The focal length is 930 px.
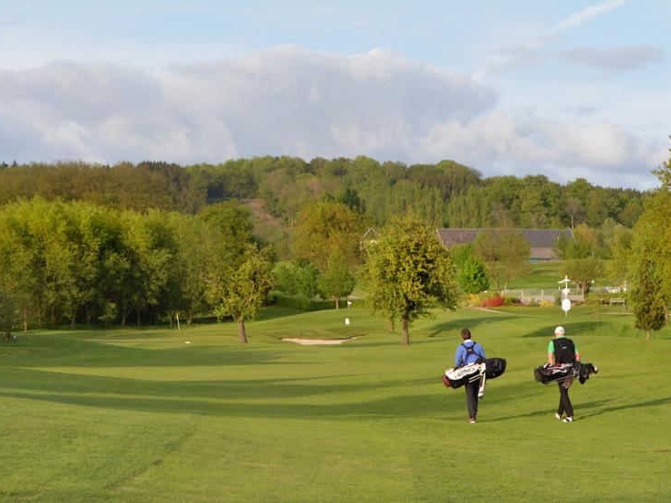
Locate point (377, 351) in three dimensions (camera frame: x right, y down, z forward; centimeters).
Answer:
(214, 503, 4699)

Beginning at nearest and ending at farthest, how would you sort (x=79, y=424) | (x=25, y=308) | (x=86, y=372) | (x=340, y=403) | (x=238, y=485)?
(x=238, y=485) < (x=79, y=424) < (x=340, y=403) < (x=86, y=372) < (x=25, y=308)

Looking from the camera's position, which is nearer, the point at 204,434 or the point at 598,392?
the point at 204,434

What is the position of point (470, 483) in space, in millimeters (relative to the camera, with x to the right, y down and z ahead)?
(1684, 2889, 11498)

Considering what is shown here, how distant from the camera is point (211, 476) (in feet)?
36.3

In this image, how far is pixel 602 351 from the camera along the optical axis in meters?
34.5

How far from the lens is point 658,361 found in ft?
101

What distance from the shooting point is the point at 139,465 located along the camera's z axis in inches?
449

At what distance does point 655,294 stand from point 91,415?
4881 cm

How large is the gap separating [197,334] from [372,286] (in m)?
26.4

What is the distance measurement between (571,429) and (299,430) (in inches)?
241

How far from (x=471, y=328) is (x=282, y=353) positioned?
23047mm

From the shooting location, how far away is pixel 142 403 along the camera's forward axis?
20.9 metres

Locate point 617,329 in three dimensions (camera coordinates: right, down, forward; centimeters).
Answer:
(2114, 582, 6848)

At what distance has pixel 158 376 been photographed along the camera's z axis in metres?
34.1

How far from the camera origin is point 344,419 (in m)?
20.0

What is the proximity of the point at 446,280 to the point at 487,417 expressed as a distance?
32.9 m

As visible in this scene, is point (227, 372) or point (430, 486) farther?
point (227, 372)

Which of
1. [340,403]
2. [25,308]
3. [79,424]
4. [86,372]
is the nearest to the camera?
[79,424]

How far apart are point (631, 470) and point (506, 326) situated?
5506cm

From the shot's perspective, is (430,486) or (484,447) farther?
(484,447)

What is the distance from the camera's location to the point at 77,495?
9444 mm

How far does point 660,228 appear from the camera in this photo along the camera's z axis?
1931 inches
